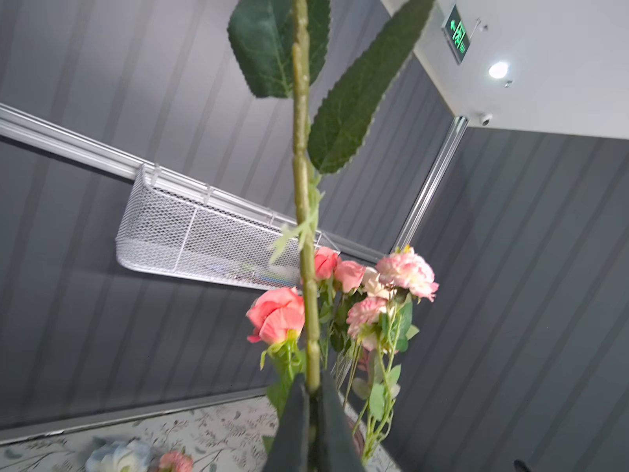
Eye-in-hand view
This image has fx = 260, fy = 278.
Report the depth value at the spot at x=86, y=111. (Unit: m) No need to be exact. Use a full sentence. The spot at x=86, y=111 has a depth from the camera of 0.36 m.
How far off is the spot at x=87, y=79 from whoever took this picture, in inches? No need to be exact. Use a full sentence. From the viewpoint of this photo, the spot at x=87, y=79 is 14 in away.
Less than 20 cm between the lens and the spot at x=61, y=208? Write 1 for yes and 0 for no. 0
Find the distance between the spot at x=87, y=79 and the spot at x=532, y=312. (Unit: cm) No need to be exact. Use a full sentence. The Euclidean distance from the spot at x=87, y=79 to the spot at x=532, y=312 measures 96 cm.
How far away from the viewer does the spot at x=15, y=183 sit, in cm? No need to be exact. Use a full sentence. The z-distance from the camera to the spot at x=15, y=183 is 35 cm.
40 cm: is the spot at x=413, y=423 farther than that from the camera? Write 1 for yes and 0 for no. 1
